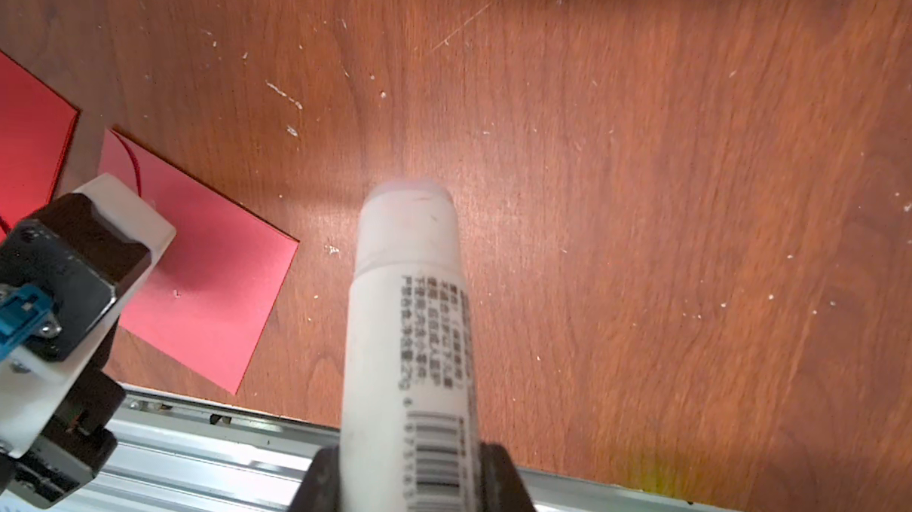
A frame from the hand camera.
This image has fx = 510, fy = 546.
Operator: To slide the red envelope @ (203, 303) toward the centre of the photo, which side of it should I push, left or right?
Robot: Left.
Operator: If the image were rotated by four quarter turns, would the red envelope sit on the left or right?
Robot: Left.
